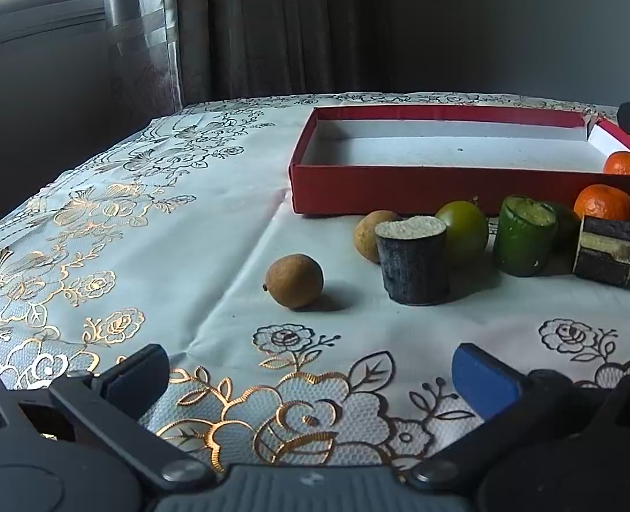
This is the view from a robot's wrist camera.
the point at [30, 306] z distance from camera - 207 millimeters
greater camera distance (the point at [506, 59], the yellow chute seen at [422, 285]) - No yellow chute visible
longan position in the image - [295, 281]
